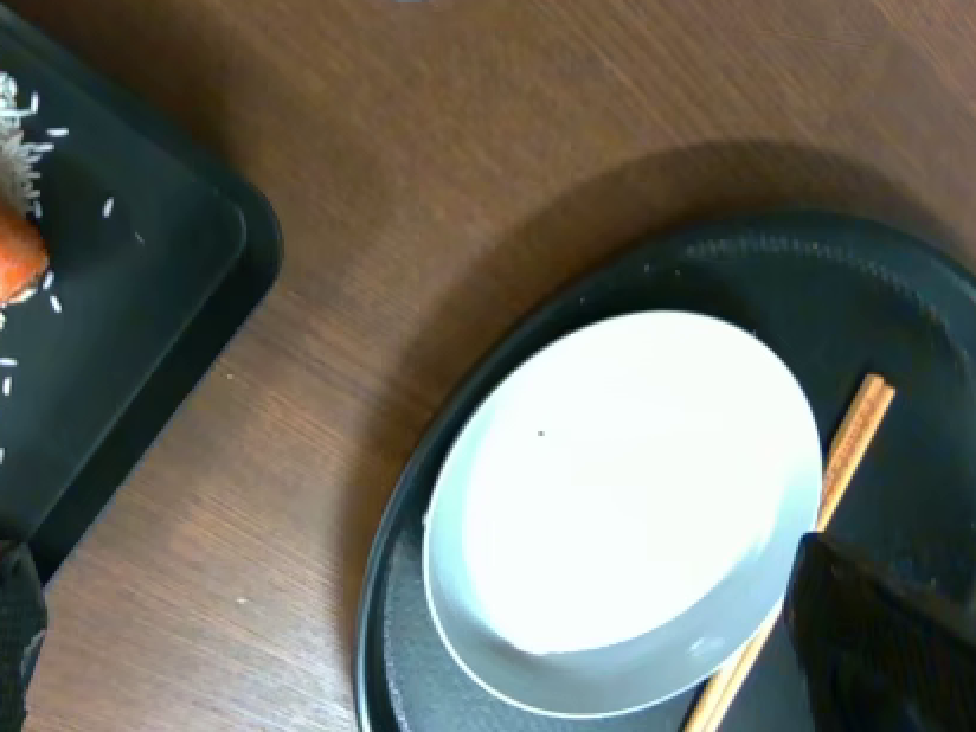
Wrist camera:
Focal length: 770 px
Question: Hey, is the white bowl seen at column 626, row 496 within 59 cm of your fingertips right now?
Answer: yes

